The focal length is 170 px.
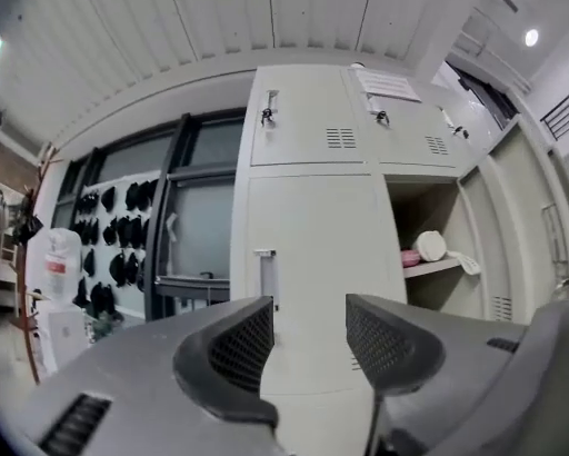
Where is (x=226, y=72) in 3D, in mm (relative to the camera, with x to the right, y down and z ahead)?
(-549, -1291, 1068)

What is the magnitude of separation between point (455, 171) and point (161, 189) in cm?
167.1

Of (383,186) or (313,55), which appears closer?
(383,186)

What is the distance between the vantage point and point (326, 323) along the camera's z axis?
264mm

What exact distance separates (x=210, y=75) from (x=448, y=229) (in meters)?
1.903

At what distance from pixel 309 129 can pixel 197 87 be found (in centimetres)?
149.3

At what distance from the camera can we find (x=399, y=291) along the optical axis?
0.258m

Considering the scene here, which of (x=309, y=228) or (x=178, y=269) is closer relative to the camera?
(x=309, y=228)

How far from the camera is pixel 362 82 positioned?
1.270 feet

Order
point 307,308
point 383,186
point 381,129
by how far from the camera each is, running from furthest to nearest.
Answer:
point 381,129 → point 383,186 → point 307,308

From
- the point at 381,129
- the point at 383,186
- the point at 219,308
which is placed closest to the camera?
the point at 219,308

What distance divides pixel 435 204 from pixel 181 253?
1.458m

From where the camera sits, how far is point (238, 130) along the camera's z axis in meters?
1.452

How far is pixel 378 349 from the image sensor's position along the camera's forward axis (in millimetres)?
78

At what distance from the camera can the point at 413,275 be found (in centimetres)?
30.8

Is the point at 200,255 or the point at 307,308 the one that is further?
the point at 200,255

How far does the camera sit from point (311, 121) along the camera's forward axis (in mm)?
362

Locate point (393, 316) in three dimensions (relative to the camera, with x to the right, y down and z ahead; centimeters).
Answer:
(5.5, 4.8, 7.2)

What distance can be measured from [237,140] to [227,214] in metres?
0.746

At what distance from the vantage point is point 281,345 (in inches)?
10.39

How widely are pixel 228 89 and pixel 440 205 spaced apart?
169.6cm

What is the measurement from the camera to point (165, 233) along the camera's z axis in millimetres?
1141

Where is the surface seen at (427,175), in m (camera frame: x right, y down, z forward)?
(0.341, -0.122, 0.302)
